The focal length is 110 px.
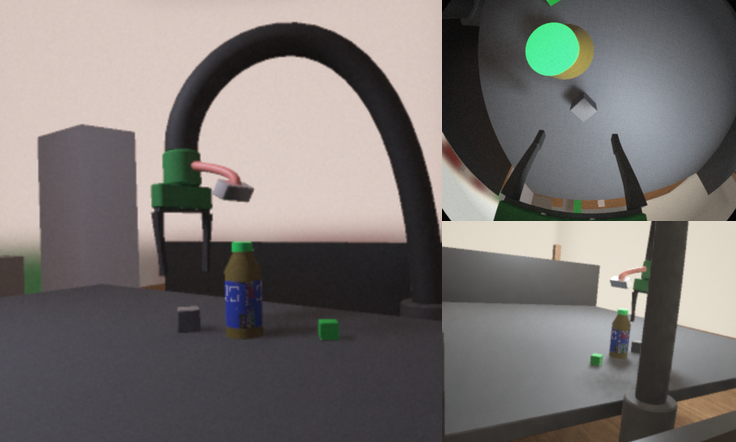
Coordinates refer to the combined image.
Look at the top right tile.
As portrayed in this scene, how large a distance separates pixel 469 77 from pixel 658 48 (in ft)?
2.155

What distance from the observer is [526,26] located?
0.134 metres

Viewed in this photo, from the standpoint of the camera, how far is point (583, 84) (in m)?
0.193

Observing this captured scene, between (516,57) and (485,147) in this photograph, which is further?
(485,147)

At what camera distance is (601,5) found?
0.409 feet

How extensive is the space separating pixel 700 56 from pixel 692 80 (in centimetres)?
7.3

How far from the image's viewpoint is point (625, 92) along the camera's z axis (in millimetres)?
203

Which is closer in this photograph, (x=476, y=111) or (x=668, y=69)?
(x=668, y=69)

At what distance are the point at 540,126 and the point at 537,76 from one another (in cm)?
11.5

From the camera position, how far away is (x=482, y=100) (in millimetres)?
360

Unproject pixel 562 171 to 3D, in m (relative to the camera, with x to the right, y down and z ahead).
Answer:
(-0.091, 0.211, 0.329)

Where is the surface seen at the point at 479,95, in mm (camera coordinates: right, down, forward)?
(-529, -72, 340)

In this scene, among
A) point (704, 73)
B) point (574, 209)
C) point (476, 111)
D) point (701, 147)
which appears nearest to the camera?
point (704, 73)

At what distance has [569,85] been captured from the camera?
0.634ft

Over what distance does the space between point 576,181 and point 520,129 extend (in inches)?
11.36

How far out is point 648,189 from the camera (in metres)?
0.504

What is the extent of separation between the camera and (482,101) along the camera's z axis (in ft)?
1.185
